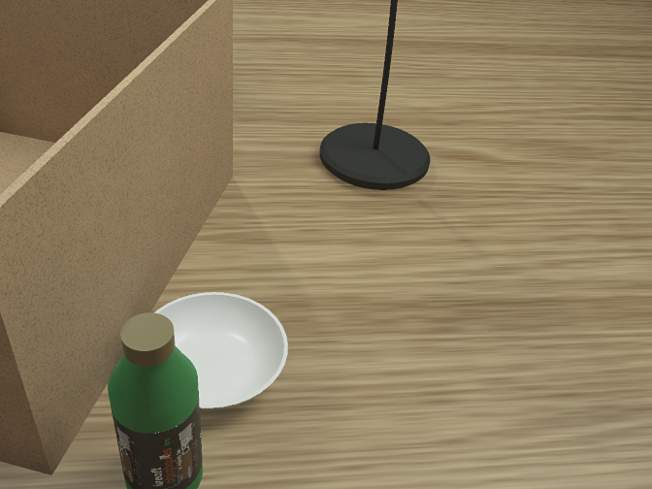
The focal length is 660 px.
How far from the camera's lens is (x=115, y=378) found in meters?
0.391

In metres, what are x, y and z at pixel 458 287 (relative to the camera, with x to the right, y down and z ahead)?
(0.130, 0.042, 0.654)

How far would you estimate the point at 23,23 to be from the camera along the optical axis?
2.286 ft

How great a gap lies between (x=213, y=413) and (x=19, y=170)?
40.3cm

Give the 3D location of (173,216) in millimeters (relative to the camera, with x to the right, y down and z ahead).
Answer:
(-139, -25, 598)

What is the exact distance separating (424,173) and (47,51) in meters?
0.445

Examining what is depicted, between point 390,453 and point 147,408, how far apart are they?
0.203m

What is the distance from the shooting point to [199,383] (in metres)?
0.530

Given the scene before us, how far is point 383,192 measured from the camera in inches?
30.34

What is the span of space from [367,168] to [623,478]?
417 millimetres

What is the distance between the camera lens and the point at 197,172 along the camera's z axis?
640 millimetres

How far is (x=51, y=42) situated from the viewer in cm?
70.3

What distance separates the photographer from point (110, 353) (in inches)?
20.46

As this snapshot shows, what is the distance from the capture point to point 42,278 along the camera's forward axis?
395mm

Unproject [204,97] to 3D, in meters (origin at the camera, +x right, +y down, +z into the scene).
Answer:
(-0.114, -0.137, 0.616)

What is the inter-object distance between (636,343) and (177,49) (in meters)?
0.483

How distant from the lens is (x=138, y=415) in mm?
385
